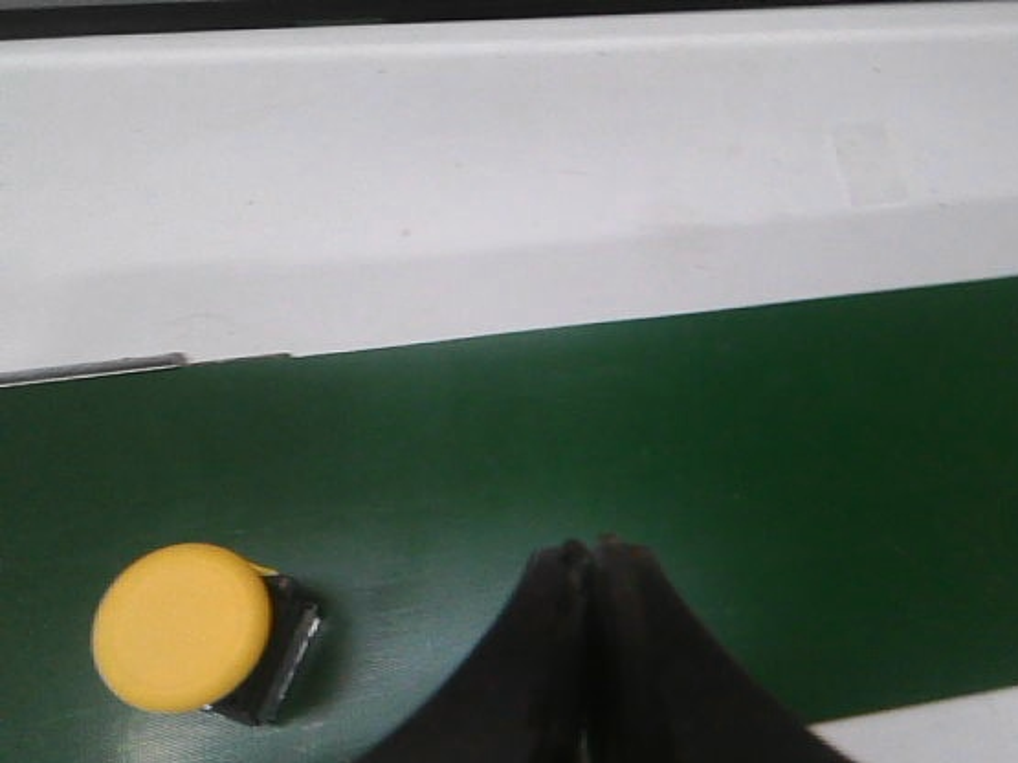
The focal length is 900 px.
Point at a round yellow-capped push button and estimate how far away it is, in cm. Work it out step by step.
Position in the image: (186, 619)
Edges: (182, 545), (182, 710)
Span in the image = 710 - 545 = 165 px
True span ≈ 3.9 cm
Distance from the camera = focal length × true span / span in the image = 900 × 3.9 / 165 = 21.3 cm
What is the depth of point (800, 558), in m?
0.303
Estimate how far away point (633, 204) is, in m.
0.423
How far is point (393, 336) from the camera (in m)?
0.386
